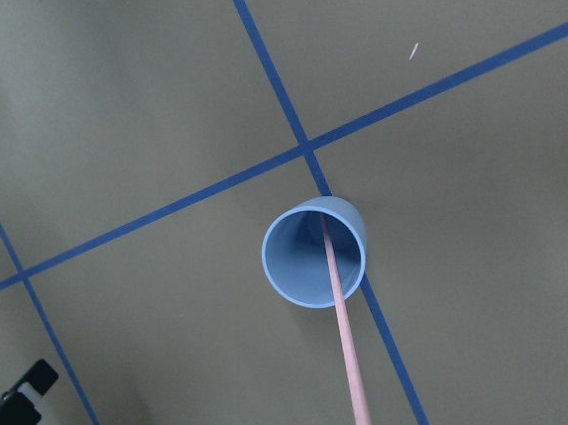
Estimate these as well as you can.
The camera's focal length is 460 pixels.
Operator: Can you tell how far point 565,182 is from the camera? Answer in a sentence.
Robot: Looking through the camera, point 565,182 is about 14.9 inches away.
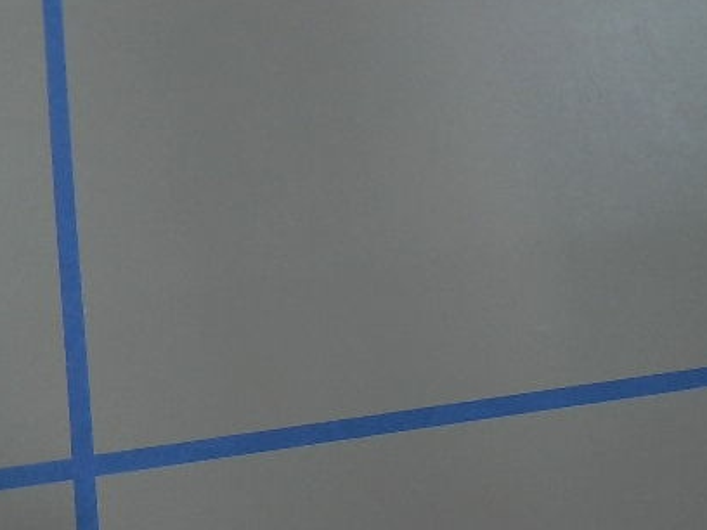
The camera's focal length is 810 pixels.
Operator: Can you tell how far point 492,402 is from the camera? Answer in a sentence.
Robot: Looking through the camera, point 492,402 is about 15.4 inches away.
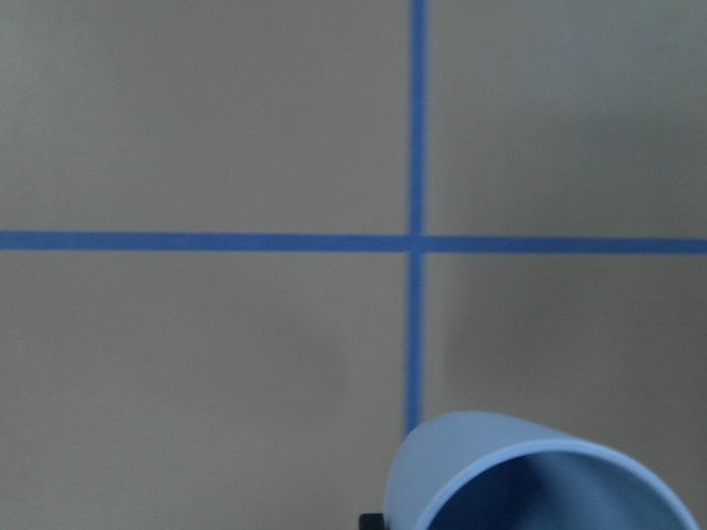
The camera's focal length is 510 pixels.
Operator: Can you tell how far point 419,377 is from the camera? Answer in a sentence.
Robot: Looking through the camera, point 419,377 is about 11.5 inches away.
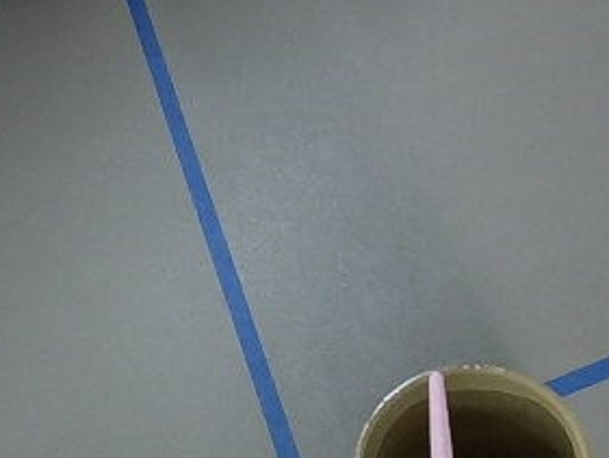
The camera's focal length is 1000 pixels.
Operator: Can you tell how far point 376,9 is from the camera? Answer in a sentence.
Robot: Looking through the camera, point 376,9 is about 23.4 inches away.
